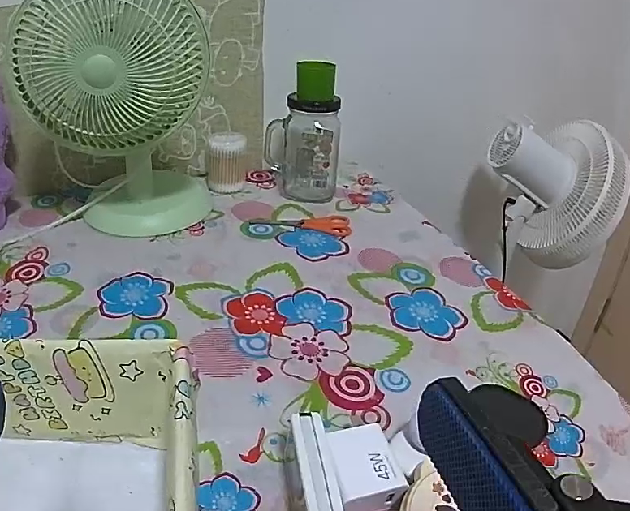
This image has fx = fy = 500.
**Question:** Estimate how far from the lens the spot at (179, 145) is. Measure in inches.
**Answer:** I'd say 28.5 in.

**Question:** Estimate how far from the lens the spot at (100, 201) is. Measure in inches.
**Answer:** I'd say 23.7 in.

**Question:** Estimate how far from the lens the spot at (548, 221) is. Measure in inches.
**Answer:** I'd say 33.5 in.

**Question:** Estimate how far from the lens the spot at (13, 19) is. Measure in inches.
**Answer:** I'd say 15.6 in.

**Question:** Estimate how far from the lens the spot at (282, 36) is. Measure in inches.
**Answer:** I'd say 27.7 in.

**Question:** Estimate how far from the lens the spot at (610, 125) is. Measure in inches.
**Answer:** I'd say 44.3 in.

